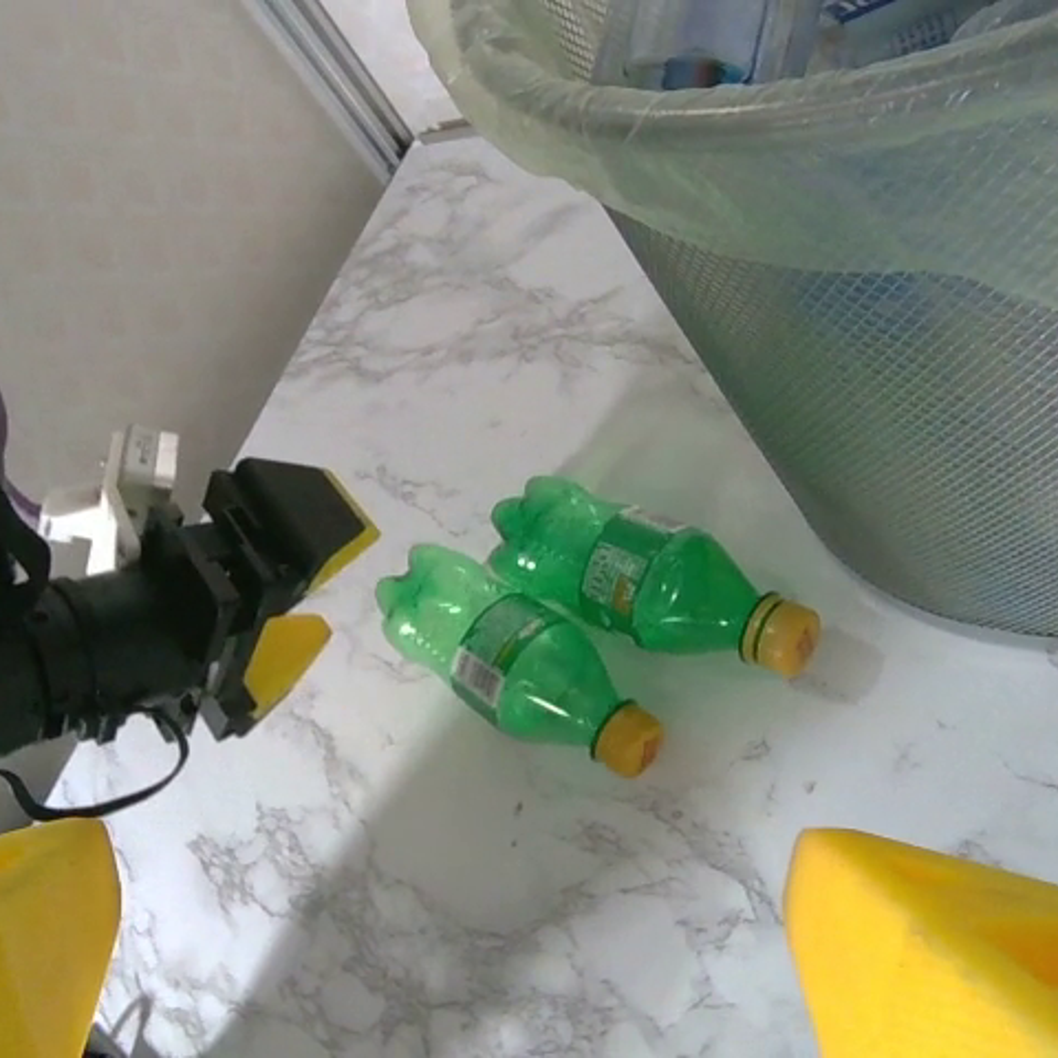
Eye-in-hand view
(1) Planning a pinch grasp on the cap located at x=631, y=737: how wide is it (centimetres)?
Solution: about 2.7 cm
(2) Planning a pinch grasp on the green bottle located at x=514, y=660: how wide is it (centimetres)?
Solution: about 5.9 cm
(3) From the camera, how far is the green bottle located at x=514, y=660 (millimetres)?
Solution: about 395 mm
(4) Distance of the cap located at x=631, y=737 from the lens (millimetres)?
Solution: about 381 mm
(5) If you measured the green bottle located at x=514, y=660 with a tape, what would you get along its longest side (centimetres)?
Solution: about 15.8 cm
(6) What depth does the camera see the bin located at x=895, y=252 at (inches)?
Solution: about 6.3 in
